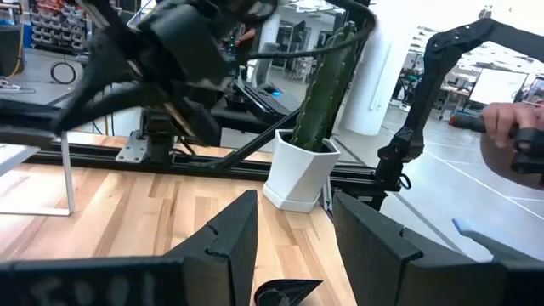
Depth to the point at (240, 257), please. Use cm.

approximately 7.1 cm

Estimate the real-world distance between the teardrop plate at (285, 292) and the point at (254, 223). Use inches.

approximately 12.6 in

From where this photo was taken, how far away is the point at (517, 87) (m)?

approximately 4.161 m

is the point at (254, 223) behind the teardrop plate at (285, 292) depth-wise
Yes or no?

no

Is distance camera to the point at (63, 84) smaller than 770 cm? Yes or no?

yes

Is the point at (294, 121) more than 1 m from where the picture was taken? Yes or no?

no

